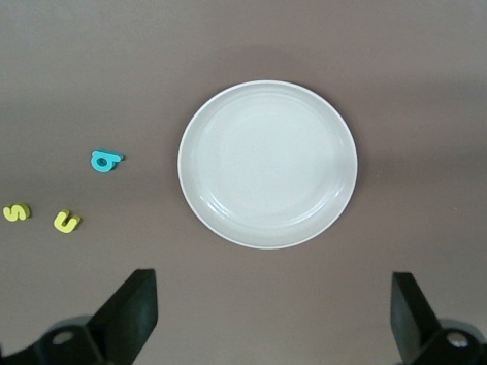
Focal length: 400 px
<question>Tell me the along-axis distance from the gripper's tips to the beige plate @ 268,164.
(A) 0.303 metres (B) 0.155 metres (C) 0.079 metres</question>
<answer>(A) 0.303 metres</answer>
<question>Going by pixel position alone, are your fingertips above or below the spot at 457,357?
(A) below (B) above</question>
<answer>(B) above</answer>
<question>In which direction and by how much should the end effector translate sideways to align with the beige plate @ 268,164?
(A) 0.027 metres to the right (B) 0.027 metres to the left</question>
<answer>(B) 0.027 metres to the left</answer>
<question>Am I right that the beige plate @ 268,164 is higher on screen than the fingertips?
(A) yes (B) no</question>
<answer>(A) yes</answer>
